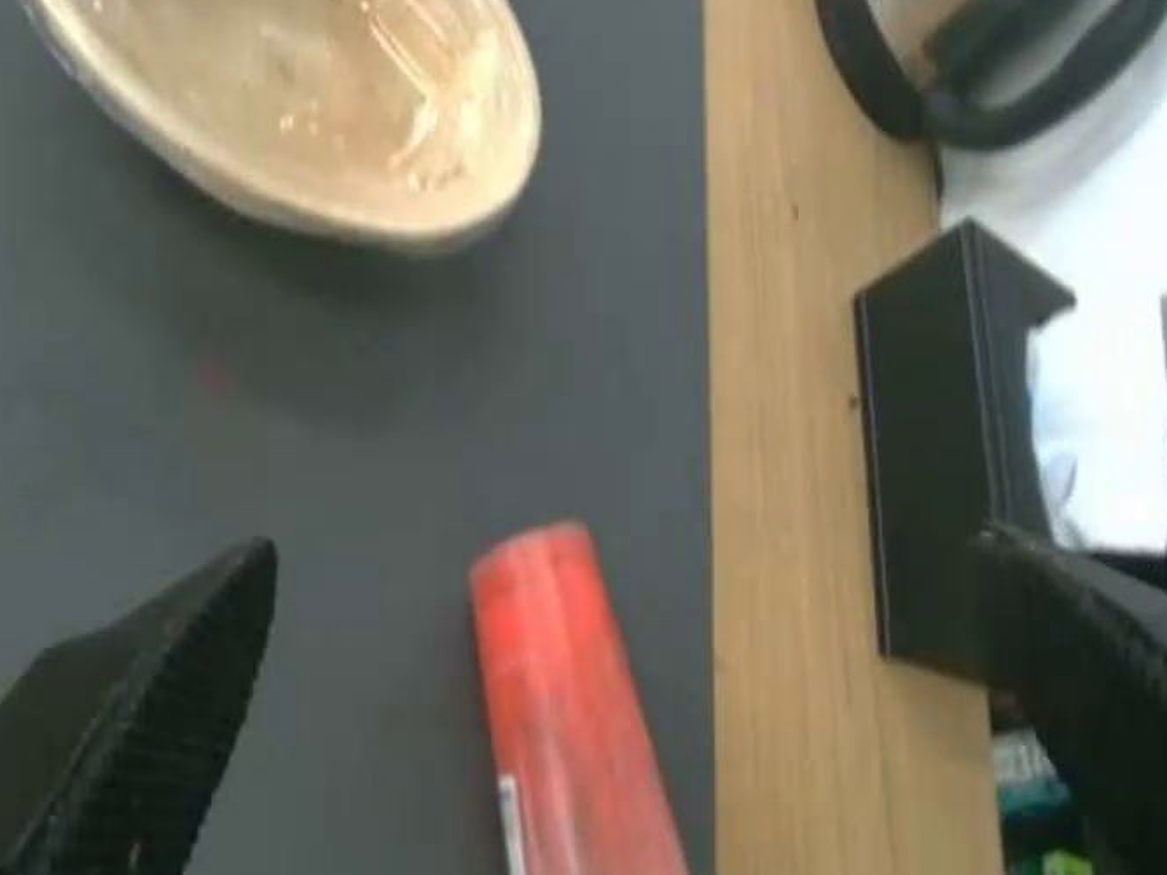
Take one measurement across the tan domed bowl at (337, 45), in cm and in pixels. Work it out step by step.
Actual span ≈ 19.7 cm
Opposite edges: (51, 45), (524, 45)
Span in the image = 524 − 51 = 473 px
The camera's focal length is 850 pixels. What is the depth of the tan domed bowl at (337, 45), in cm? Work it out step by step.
Distance = focal length × actual span / span in the image = 850 × 19.7 / 473 = 35.4 cm
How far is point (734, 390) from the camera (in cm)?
52.6
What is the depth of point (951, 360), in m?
0.531
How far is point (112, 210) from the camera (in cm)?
34.8
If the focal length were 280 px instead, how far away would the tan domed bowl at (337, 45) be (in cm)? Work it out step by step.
Distance = focal length × actual span / span in the image = 280 × 19.7 / 473 = 11.7 cm
